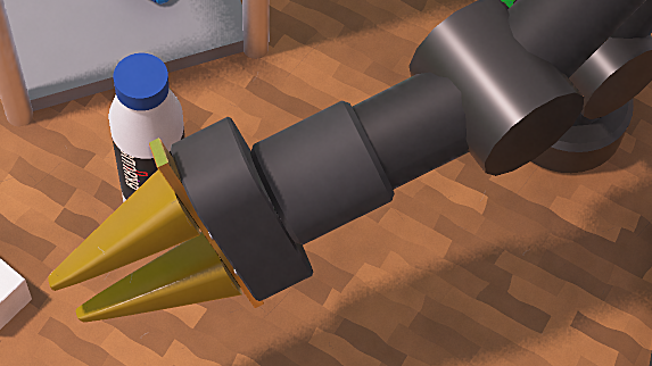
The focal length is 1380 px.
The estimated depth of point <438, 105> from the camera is 681 mm.
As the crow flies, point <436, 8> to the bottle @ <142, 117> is 274 mm.
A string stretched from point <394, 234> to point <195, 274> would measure 198 mm.
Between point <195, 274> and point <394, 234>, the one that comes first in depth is point <195, 274>.
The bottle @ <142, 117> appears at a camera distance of 773 mm.
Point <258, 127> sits 909 mm from the camera.
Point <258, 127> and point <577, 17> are 285 mm apart.
